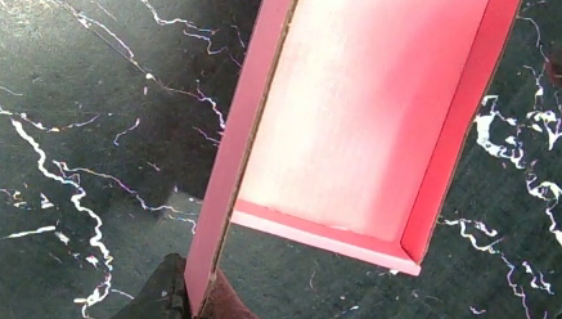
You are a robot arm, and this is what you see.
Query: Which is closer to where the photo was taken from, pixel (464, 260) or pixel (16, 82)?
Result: pixel (16, 82)
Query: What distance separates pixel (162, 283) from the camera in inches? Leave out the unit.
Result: 4.6
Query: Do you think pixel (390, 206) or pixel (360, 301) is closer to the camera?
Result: pixel (390, 206)
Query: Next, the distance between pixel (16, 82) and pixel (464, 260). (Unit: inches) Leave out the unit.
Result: 8.3
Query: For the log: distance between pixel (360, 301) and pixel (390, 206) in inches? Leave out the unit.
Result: 2.4
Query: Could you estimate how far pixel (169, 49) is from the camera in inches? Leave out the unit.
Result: 8.1
